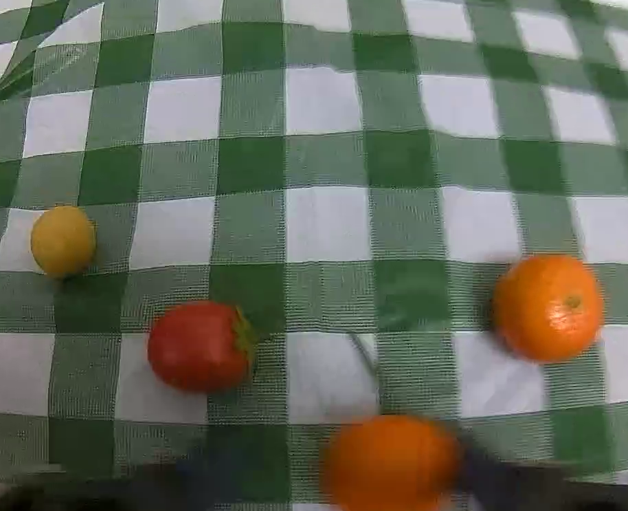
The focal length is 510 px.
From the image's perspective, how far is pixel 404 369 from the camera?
17.2 cm

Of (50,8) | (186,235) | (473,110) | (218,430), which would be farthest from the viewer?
(50,8)

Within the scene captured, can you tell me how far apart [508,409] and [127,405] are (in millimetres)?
135

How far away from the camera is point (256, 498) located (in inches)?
6.04

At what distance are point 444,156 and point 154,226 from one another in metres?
0.121

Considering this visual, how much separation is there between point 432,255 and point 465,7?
148 mm

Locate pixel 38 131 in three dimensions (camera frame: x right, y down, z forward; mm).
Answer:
(-129, -61, 211)

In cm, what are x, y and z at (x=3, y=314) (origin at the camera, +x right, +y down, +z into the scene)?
(-12.6, 2.0, 17.8)

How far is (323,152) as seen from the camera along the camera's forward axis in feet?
0.676

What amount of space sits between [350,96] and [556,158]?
95mm

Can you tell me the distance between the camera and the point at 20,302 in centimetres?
18.1

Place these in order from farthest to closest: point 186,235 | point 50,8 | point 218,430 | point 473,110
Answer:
point 50,8 > point 473,110 > point 186,235 > point 218,430

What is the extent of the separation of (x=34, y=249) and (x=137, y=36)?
11.6cm

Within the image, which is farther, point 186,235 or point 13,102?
point 13,102

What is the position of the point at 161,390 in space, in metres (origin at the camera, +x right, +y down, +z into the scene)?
(-0.054, 0.046, 0.168)

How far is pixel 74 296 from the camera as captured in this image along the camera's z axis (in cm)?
18.3

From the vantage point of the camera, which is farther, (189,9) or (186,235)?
(189,9)

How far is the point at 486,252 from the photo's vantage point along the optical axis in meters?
0.189

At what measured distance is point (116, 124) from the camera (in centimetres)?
21.3

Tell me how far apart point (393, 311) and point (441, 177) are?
0.061 metres

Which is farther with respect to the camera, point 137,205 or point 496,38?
point 496,38

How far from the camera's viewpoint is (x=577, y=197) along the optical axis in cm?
20.0

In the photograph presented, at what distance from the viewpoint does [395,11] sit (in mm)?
237
